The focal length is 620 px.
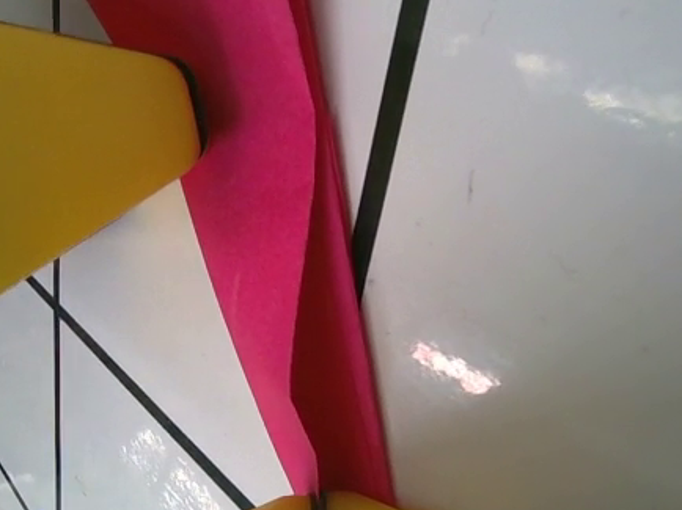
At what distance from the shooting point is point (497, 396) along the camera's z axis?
0.072 m

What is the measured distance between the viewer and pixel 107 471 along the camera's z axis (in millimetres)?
158

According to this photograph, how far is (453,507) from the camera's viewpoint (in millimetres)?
78

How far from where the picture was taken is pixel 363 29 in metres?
0.078

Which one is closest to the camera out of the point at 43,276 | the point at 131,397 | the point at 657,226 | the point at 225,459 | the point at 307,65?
the point at 657,226

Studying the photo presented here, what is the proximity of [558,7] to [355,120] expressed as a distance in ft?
0.091

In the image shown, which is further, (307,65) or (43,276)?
(43,276)

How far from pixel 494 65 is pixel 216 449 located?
0.283 ft

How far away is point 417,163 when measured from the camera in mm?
76

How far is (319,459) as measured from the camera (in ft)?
0.300

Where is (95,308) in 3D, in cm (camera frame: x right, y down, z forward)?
(-6.0, 1.3, 14.8)

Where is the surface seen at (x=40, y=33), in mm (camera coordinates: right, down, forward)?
(-35, -26, 71)

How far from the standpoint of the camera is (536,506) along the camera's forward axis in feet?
0.229

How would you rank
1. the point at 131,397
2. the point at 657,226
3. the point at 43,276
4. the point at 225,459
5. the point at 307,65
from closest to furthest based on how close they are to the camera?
1. the point at 657,226
2. the point at 307,65
3. the point at 225,459
4. the point at 131,397
5. the point at 43,276

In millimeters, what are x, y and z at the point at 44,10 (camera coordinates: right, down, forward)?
(-68, -56, 143)

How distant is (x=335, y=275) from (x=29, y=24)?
0.379ft

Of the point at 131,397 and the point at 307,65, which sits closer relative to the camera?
the point at 307,65

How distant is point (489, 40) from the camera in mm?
67

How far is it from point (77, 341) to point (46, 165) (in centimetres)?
9.8

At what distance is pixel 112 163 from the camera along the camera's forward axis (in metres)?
0.079

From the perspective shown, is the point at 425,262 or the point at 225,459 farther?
the point at 225,459

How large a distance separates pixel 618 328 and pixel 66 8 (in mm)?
128
